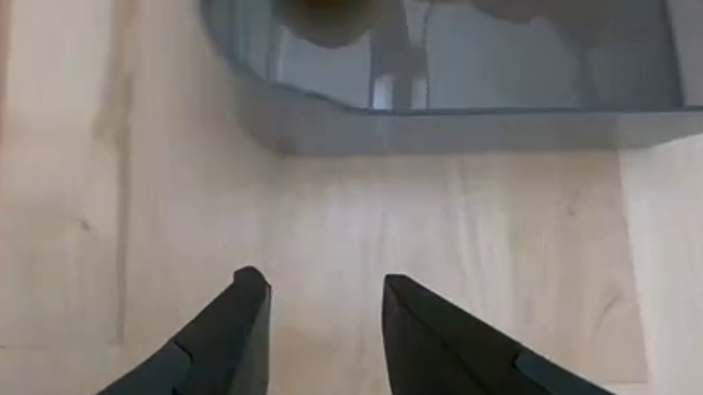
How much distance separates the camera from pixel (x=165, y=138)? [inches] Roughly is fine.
8
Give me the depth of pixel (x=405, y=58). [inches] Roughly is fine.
9
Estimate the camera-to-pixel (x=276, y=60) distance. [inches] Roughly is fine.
8
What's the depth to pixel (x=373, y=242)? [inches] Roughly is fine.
8
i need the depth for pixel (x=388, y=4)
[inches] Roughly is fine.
9
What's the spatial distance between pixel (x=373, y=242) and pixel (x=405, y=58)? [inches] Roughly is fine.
3
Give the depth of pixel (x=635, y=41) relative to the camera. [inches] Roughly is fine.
9
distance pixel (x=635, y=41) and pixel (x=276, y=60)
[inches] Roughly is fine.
6
